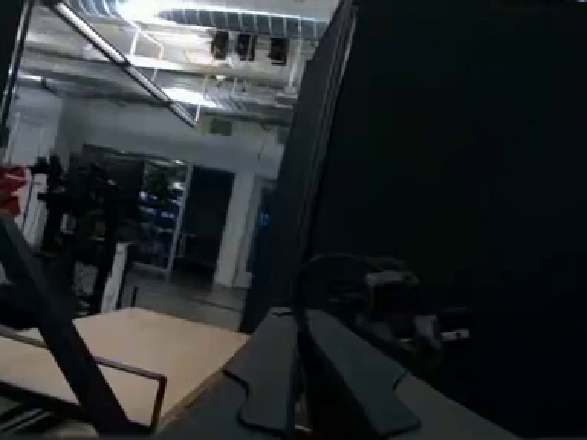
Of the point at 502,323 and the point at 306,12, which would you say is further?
the point at 306,12

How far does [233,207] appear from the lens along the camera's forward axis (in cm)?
466.1

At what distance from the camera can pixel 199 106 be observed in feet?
15.685

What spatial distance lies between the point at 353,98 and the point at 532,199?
47.7cm

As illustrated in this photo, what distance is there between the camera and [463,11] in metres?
1.306

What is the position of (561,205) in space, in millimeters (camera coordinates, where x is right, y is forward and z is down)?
(598, 1164, -31)

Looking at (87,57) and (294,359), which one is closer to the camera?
(294,359)

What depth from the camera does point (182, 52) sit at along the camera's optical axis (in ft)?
15.803

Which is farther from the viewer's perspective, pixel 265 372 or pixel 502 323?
pixel 502 323

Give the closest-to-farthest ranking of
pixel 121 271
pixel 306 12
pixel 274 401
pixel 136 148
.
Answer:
pixel 274 401 < pixel 121 271 < pixel 306 12 < pixel 136 148

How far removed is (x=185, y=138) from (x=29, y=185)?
1.940 m

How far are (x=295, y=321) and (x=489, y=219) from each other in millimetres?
1156

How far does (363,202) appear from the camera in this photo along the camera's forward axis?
119.9 centimetres

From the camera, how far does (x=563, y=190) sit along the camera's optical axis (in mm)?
1173

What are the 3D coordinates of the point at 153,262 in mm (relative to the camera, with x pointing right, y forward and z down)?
(-1325, 4557, 398)

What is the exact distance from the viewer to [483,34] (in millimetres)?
1288

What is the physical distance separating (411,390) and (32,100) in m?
5.466

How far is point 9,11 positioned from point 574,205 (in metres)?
1.802

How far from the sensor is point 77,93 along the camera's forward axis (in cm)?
478.6

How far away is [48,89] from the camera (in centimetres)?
476.5

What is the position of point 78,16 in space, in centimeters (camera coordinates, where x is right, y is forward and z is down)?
(-182.6, 411.3, -173.0)

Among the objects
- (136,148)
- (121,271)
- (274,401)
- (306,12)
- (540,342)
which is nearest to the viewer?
(274,401)

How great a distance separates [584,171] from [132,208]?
101.36 inches
